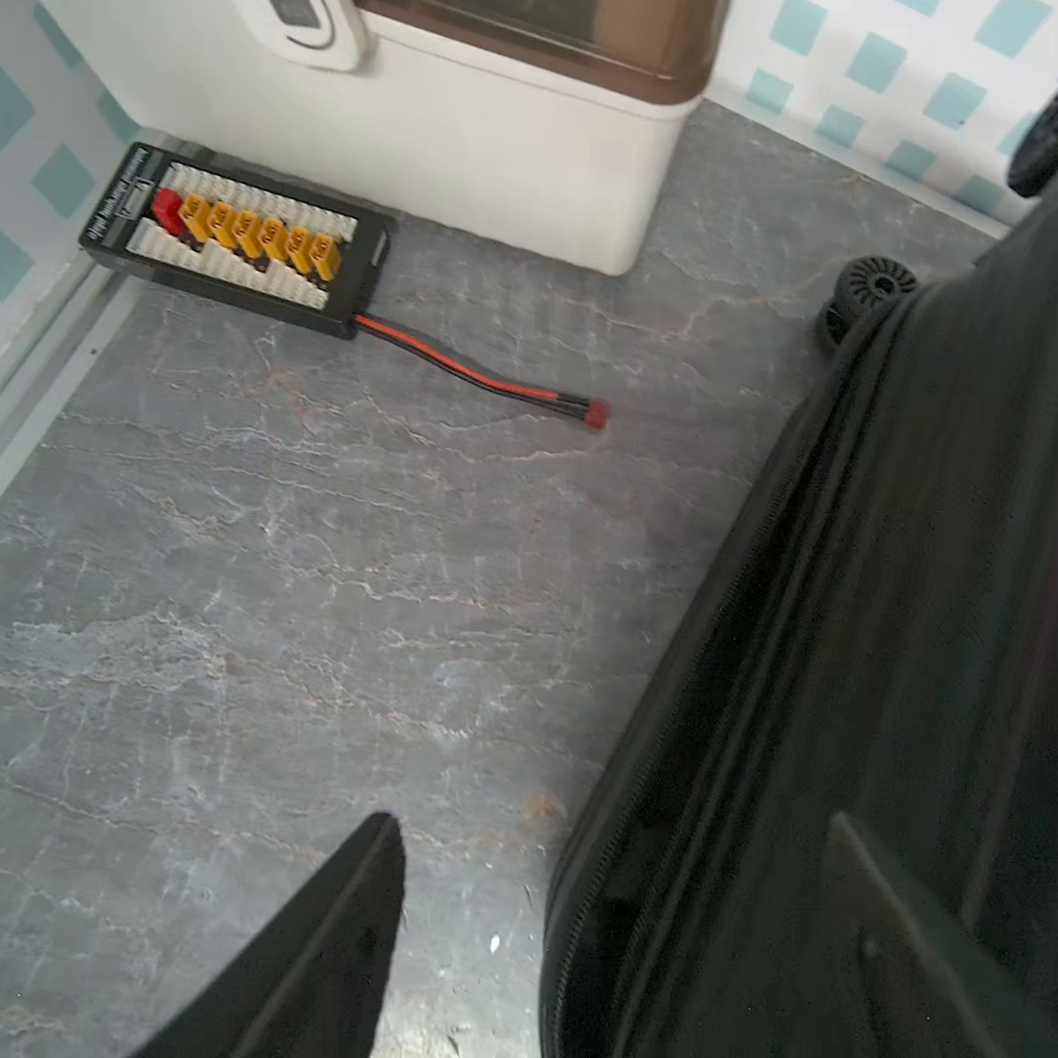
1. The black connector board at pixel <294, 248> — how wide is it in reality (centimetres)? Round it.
7 centimetres
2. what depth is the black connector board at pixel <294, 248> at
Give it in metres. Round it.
0.32 metres
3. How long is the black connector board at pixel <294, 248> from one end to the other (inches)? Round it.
6 inches
